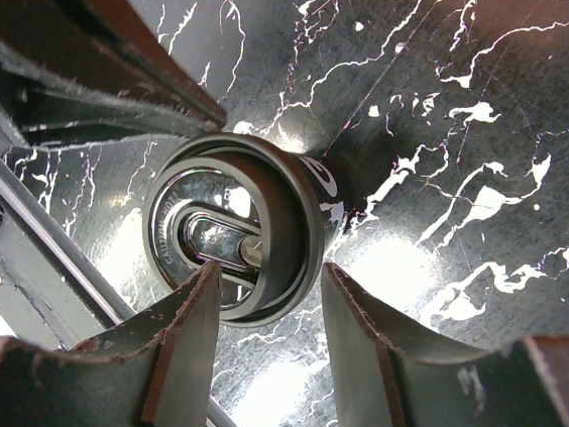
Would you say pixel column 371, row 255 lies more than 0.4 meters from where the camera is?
No

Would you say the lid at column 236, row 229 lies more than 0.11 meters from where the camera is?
Yes

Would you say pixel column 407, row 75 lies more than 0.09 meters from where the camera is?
Yes

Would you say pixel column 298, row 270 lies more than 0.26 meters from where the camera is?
No

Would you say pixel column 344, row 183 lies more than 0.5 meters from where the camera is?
No

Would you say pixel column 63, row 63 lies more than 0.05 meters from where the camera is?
Yes

